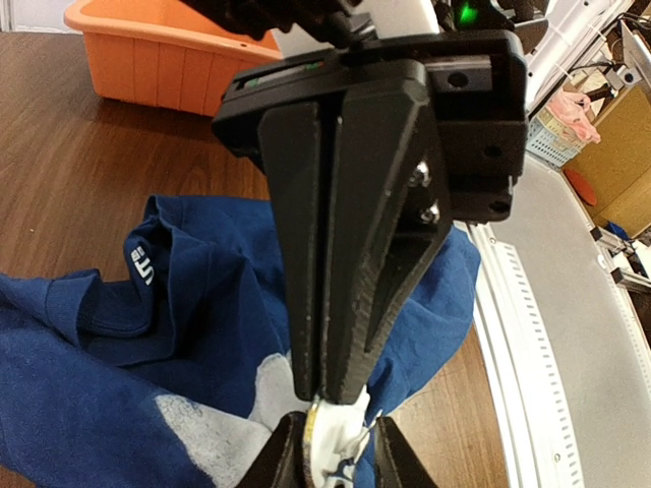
If the robot was trying to centre the clothing at (134, 350), did its aim overshoot to the left?
A: no
B: yes
=> A
To back away from the orange tub at (157, 55), should the gripper move toward the left or right side of the image?
A: left
B: right
=> B
